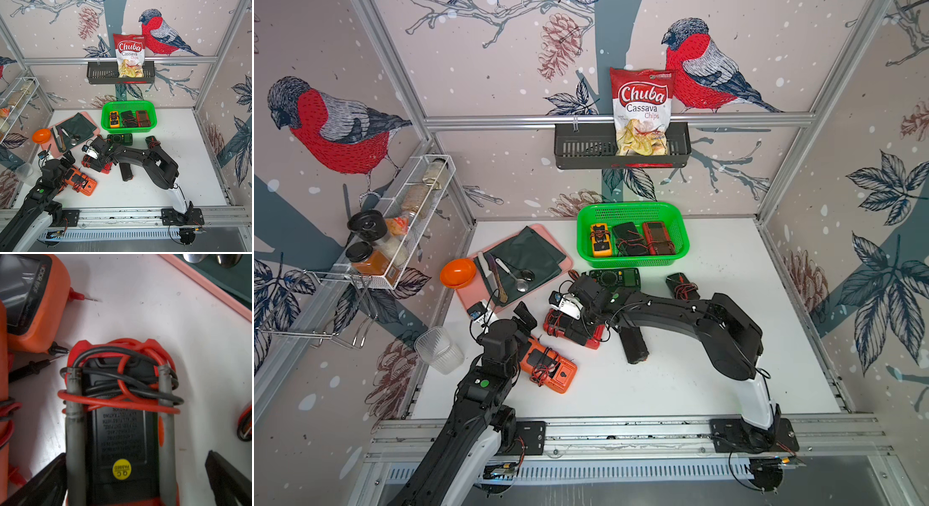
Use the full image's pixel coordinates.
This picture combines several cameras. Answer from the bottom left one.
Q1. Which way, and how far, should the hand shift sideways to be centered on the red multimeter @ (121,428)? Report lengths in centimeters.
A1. Left by 1.1 cm

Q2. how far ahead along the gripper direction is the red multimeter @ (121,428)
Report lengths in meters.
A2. 0.007 m

